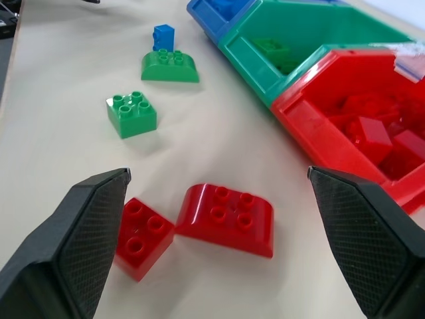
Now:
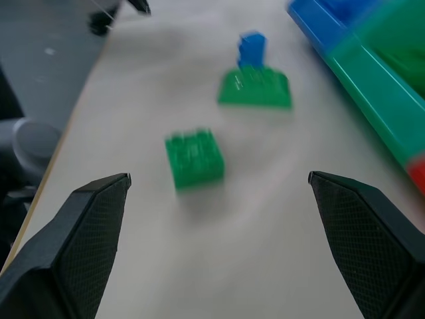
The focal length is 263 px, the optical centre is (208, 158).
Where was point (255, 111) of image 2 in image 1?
[172, 83]
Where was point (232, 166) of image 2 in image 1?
[161, 119]
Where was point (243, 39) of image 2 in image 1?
[156, 29]
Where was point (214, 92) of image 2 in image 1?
[137, 70]
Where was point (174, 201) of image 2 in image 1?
[122, 144]
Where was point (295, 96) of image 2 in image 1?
[199, 72]
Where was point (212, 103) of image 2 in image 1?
[136, 79]
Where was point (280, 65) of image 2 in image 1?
[186, 51]
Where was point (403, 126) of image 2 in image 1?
[267, 83]
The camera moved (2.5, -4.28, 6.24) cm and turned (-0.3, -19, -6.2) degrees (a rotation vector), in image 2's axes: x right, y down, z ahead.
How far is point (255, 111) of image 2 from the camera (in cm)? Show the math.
Same point in image 1: (172, 83)
Lens distortion: small
With the camera's turn undone = (172, 83) rotated by (0.3, 19, 6.2) degrees = (269, 82)
Disparity in y = 82 - 111 = -29 px
Pixels from centre = 82 - 158 = -76 px
Depth = (focal length × move down - pixels from centre × move ahead) / disparity = (263 × (-4.28) - (-76) × 6.24) / (-29) = (-1125.64 - (-474.24)) / (-29) = -651.4 / (-29) = 22.5 cm
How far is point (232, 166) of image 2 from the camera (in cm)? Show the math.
Same point in image 1: (161, 119)
Lens distortion: small
With the camera's turn undone = (161, 119) rotated by (0.3, 19, 6.2) degrees = (253, 118)
Disparity in y = 118 - 166 = -48 px
Pixels from centre = 118 - 158 = -40 px
Depth = (focal length × move down - pixels from centre × move ahead) / disparity = (263 × (-4.28) - (-40) × 6.24) / (-48) = (-1125.64 - (-249.6)) / (-48) = -876.04 / (-48) = 18.3 cm
